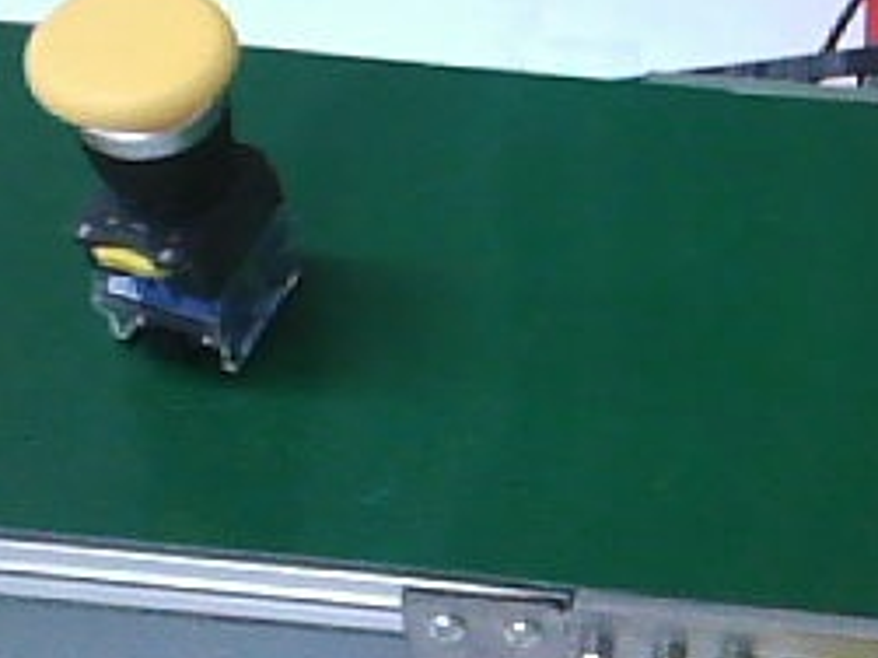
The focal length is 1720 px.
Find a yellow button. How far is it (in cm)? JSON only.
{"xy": [134, 54], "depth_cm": 31.0}
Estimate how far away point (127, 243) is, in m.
0.34
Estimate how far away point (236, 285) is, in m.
0.35
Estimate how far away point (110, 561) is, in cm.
34.6
